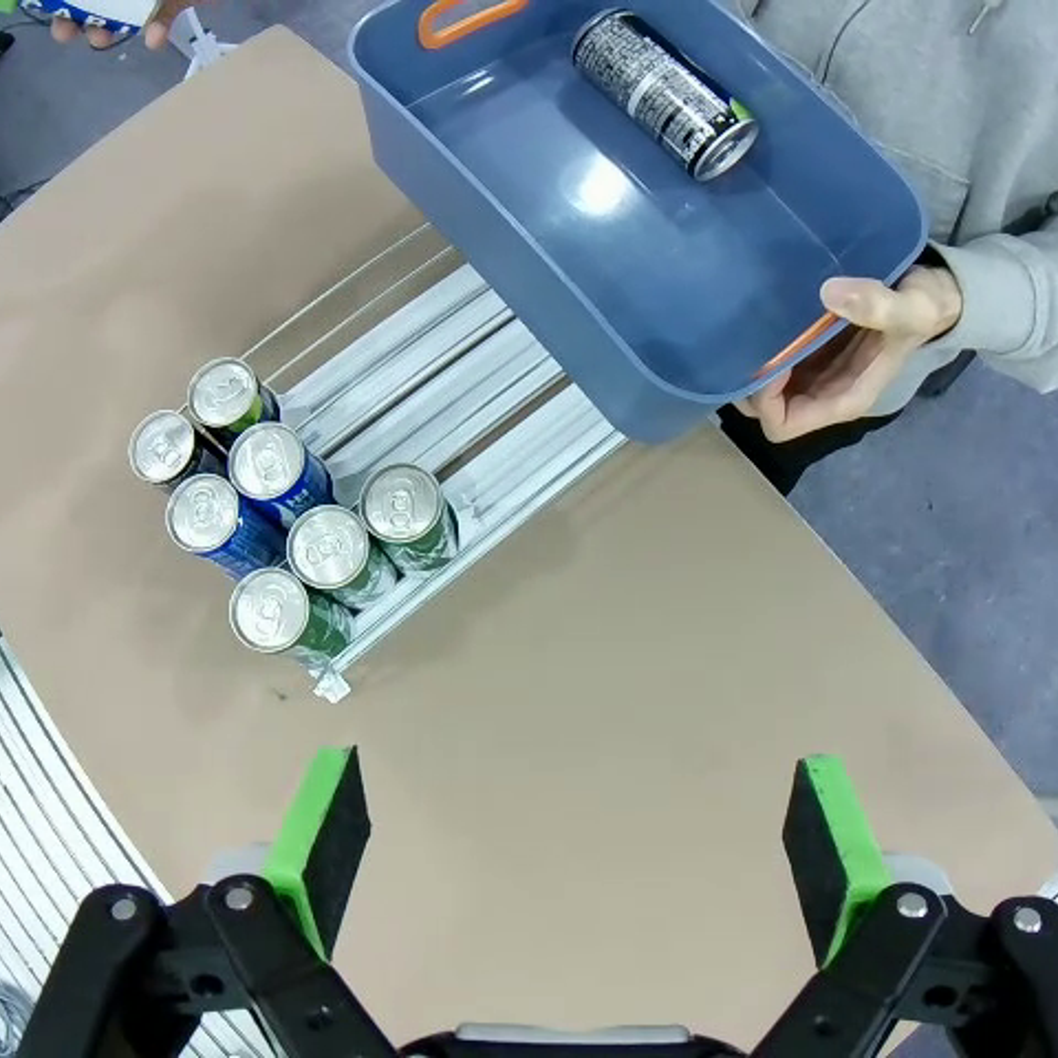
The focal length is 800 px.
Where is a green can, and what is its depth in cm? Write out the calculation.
Location: (411, 516)
Opposite edges: (375, 537), (446, 501)
Size in the image = √((446 - 375)² + (537 - 501)²) = 80 px
Physical size ≈ 4.9 cm
Depth = focal length × physical size / size in the image = 800 × 4.9 / 80 = 49.0 cm
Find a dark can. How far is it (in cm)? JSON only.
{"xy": [624, 56], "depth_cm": 40.3}
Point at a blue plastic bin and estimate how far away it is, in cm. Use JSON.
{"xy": [664, 285], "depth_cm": 43.5}
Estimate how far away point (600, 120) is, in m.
0.445
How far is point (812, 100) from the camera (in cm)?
37.7
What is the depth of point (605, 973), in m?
0.556
